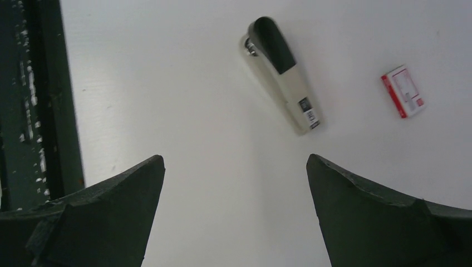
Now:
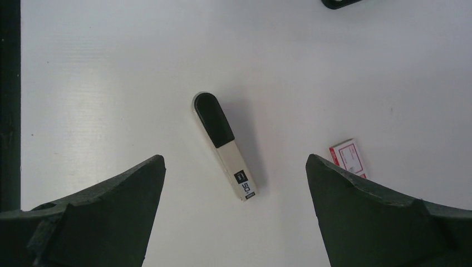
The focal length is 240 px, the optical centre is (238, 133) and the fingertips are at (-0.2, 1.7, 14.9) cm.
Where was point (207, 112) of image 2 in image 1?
[267, 37]
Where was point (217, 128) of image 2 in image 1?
[277, 54]
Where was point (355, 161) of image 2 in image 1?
[409, 87]
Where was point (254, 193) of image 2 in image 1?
[318, 122]
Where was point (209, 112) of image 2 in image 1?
[268, 37]
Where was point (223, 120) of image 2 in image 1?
[283, 46]
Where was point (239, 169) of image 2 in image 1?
[303, 96]
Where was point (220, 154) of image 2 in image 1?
[282, 82]
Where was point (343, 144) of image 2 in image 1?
[396, 70]
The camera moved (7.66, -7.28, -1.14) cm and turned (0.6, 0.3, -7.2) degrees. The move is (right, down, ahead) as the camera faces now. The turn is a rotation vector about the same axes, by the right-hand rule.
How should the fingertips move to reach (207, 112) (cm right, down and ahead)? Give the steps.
Match in image 1: (267, 37)
Lens distortion: small
With the camera's turn undone = (267, 37) rotated by (-0.6, -0.3, 7.2) degrees = (277, 44)
Shift in x = 277 − 207 = 70 px
Pixels from centre = 277 − 238 = 39 px
Depth = (focal length × move right − pixels from centre × move ahead) ÷ shift = (240 × 7.66 − 39 × (-1.14)) ÷ 70 = (1838.4 − (-44.46)) ÷ 70 = 1882.86 ÷ 70 = 26.9 cm
Right of the camera = (x − centre x) × depth ÷ focal length = (207 − 238) × 26.9 ÷ 240 = -3.5 cm
Down from the camera = (y − centre y) × depth ÷ focal length = (112 − 133) × 26.9 ÷ 240 = -2.4 cm
Offset = (right, down, depth) − fingertips = (-3.5, -2.4, 26.9) − (-0.2, 1.7, 14.9) = (-3.3, -4.1, 12.0) cm
If I closed now, would that point be between the fingertips? no
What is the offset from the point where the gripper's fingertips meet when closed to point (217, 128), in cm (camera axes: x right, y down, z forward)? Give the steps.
Match in image 1: (277, 54)
Lens distortion: small
With the camera's turn undone = (277, 54) rotated by (-0.6, -0.3, 7.2) degrees = (285, 62)
Shift in x = 285 − 217 = 68 px
Pixels from centre = 285 − 238 = 47 px
Depth = (focal length × move right − pixels from centre × move ahead) ÷ shift = (240 × 7.66 − 47 × (-1.14)) ÷ 68 = (1838.4 − (-53.58)) ÷ 68 = 1891.98 ÷ 68 = 27.8 cm
Right of the camera = (x − centre x) × depth ÷ focal length = (217 − 238) × 27.8 ÷ 240 = -2.4 cm
Down from the camera = (y − centre y) × depth ÷ focal length = (128 − 133) × 27.8 ÷ 240 = -0.6 cm
Offset = (right, down, depth) − fingertips = (-2.4, -0.6, 27.8) − (-0.2, 1.7, 14.9) = (-2.2, -2.3, 12.9) cm
If I closed now, would that point be between the fingertips? no
